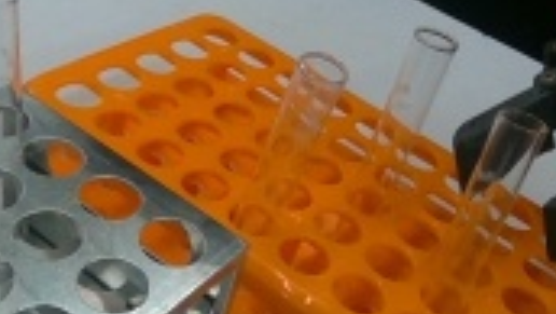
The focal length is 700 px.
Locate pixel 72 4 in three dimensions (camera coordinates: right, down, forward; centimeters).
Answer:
(-12.6, -9.2, 42.8)

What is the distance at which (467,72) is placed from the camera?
48.4cm

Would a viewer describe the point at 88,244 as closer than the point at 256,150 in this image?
Yes

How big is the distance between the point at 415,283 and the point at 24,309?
13.2 cm

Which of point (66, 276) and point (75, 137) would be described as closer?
point (66, 276)

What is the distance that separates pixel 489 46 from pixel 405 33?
6.8cm

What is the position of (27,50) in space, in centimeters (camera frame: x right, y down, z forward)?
(-13.6, -5.8, 37.7)

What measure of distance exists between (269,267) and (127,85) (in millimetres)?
130

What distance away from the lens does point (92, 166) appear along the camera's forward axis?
0.208 meters

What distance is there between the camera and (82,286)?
176 millimetres

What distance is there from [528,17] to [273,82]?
0.921 metres

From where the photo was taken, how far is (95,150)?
0.704 feet

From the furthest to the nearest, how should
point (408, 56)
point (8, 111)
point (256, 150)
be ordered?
point (256, 150), point (408, 56), point (8, 111)

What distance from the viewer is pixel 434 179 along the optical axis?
11.48 inches

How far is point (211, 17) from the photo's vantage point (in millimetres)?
351

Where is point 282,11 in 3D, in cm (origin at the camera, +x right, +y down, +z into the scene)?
(0.3, -9.9, 48.9)

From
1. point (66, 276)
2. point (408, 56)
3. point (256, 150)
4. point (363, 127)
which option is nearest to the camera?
point (66, 276)

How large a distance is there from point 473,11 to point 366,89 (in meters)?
0.829

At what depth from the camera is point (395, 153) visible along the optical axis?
278 millimetres

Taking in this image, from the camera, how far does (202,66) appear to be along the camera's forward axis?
0.314m

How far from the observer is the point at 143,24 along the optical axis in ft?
1.410

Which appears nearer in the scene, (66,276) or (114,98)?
(66,276)

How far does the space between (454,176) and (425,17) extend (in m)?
0.264
